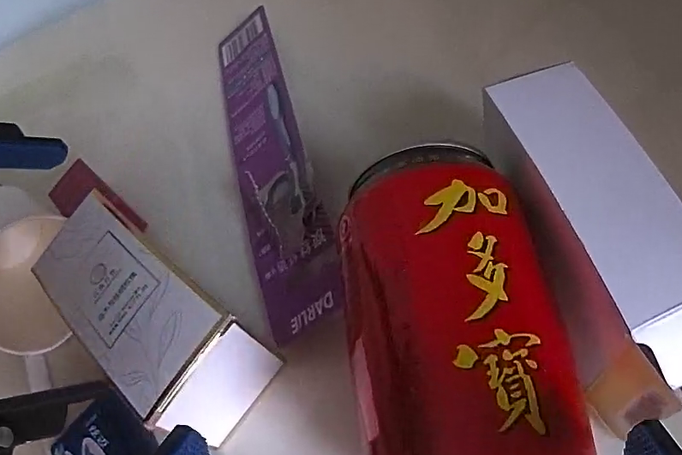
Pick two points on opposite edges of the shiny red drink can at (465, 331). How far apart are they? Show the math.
True size ≈ 5.8 cm
Edges: (349, 354), (558, 314)
Size in pixels = √((558 - 349)² + (354 - 314)²) = 213 px
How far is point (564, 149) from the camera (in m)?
0.150
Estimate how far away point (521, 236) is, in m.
0.148
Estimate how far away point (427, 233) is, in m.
0.141
